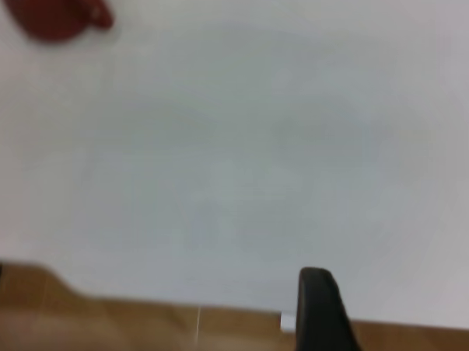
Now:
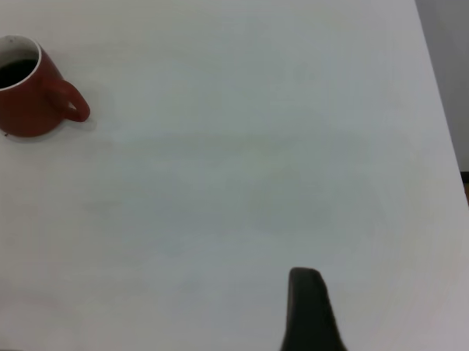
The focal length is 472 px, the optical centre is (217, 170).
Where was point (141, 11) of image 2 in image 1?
out of view
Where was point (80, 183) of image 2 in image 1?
[104, 94]
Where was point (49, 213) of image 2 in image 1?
[74, 122]
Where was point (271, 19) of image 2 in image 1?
out of view
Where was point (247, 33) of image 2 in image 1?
out of view
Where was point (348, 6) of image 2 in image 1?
out of view
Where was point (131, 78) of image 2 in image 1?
out of view
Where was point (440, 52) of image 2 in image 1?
out of view
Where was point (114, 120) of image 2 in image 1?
[139, 29]
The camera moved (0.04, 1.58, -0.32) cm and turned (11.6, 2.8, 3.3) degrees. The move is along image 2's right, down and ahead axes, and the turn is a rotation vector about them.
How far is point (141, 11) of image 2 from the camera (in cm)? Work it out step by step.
Match in image 1: out of view, so can't triangulate
Estimated depth: about 64.5 cm
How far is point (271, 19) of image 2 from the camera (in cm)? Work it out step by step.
Match in image 1: out of view, so can't triangulate
Estimated depth: about 64.1 cm
